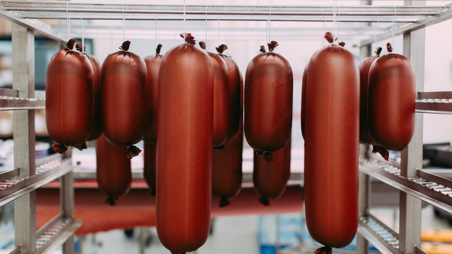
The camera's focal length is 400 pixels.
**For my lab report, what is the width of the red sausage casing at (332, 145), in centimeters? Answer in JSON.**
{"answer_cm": 9.0}

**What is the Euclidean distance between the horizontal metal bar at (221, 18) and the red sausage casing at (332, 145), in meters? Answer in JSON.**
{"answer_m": 0.345}

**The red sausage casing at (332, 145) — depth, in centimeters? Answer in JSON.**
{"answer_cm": 68.7}

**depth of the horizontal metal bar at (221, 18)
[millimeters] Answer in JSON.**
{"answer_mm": 820}

